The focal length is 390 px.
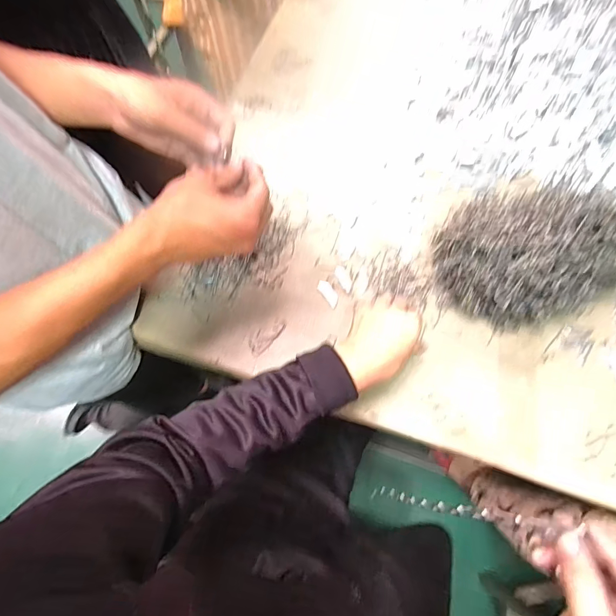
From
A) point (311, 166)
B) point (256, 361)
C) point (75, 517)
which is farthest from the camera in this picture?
point (311, 166)

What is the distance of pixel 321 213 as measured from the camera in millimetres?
555

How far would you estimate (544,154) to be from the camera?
0.572m

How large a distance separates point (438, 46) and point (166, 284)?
59.5 centimetres

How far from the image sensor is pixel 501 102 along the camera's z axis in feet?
2.003

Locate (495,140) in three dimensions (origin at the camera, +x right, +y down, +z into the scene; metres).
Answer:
(0.288, -0.257, 0.592)

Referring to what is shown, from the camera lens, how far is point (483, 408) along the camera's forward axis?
0.455 m

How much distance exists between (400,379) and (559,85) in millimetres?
526

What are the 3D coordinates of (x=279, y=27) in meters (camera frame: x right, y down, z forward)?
(-0.049, -0.493, 0.686)

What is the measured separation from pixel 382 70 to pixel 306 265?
0.383 m

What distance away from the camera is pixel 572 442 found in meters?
0.447

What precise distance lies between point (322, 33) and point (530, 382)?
2.156 ft

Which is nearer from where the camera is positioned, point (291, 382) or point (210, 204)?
point (210, 204)

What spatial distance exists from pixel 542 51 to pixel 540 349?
0.485 meters

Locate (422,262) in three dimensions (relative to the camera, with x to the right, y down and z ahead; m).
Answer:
(0.155, -0.061, 0.518)

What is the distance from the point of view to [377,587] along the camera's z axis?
43.2cm

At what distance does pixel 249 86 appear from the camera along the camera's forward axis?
640mm

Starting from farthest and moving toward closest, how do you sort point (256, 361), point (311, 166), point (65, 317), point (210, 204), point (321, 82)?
point (321, 82), point (311, 166), point (256, 361), point (210, 204), point (65, 317)

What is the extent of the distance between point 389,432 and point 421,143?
1.420 feet

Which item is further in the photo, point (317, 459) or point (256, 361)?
point (317, 459)

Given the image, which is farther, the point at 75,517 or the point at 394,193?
the point at 394,193

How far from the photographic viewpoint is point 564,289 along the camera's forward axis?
0.435m

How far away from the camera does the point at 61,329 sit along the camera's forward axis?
11.51 inches
